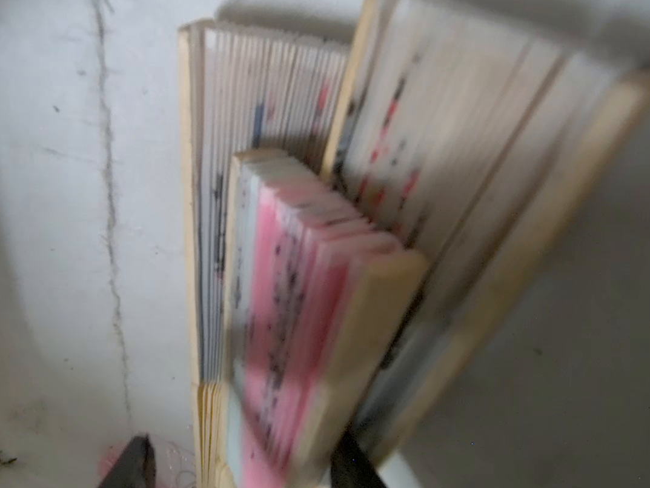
> What's the range from the camera to the surface at (117,160) in inches? Answer in JSON.
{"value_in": 3.7}
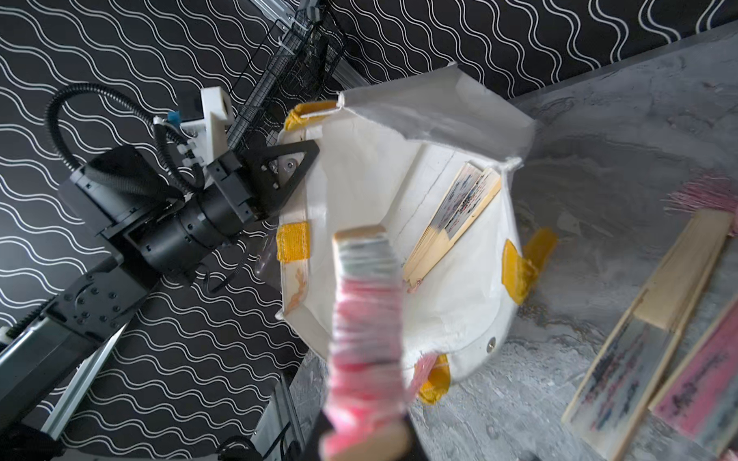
> What's the range from the camera to the surface at (57,401) in inches? Answer in JSON.
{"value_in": 20.7}
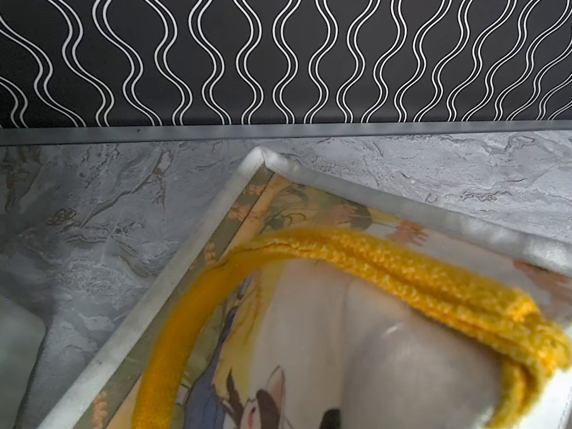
> What's the range from the camera to the surface at (45,115) in inches? Answer in JSON.
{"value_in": 17.9}
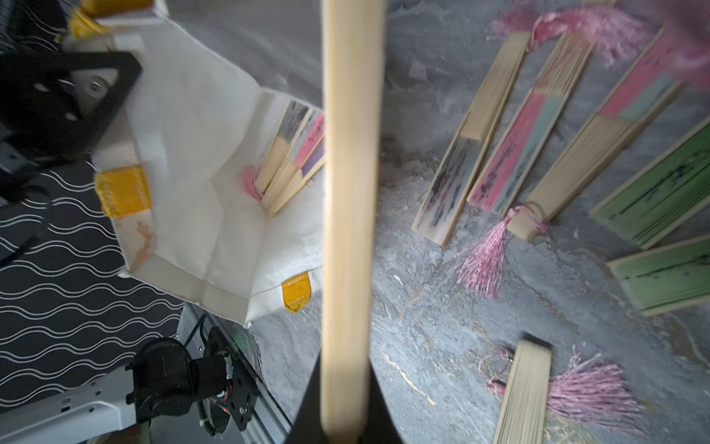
> What's the range from the camera to the surface at (490,406) in inches? Answer in JSON.
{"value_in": 8.4}
